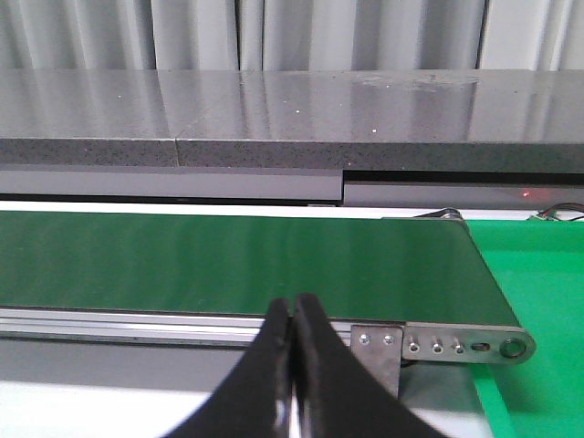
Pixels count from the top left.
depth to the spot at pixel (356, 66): 116.3 centimetres
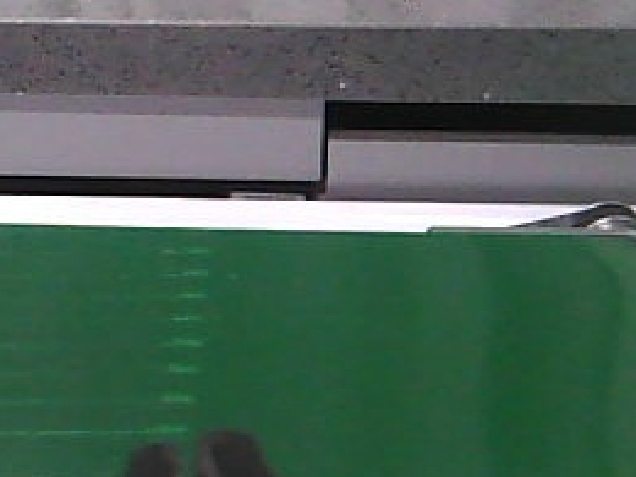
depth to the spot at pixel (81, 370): 34.9 centimetres
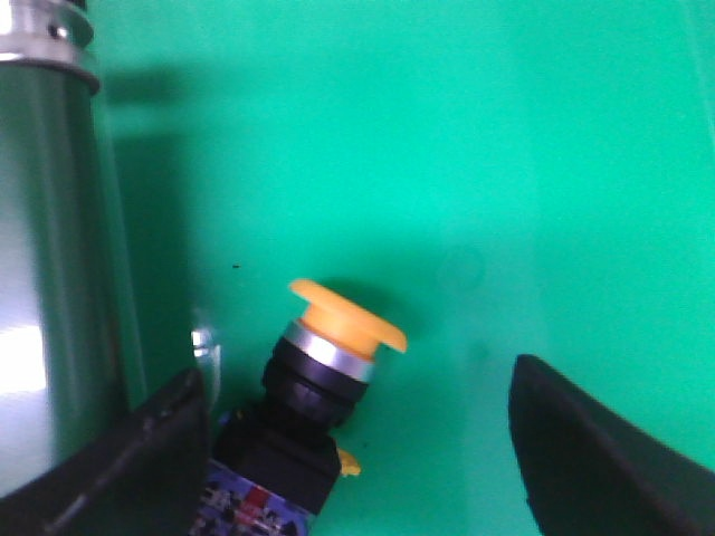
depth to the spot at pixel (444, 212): 19.5 centimetres
